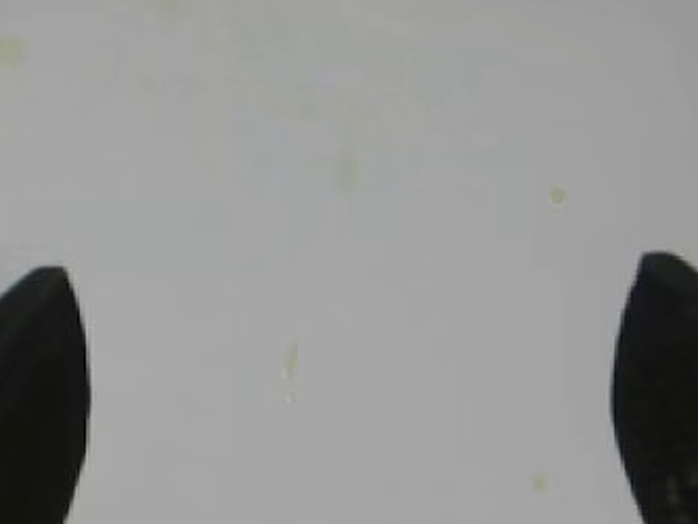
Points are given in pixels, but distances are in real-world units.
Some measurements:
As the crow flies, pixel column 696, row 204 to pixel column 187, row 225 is 19 centimeters.
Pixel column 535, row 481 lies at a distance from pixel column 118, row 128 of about 19 centimeters.
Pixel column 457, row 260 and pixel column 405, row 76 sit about 9 centimeters from each other.
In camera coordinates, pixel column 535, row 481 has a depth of 33 centimeters.
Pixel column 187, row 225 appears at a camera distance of 36 centimeters.
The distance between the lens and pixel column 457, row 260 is 36 centimeters.
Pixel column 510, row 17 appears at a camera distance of 43 centimeters.
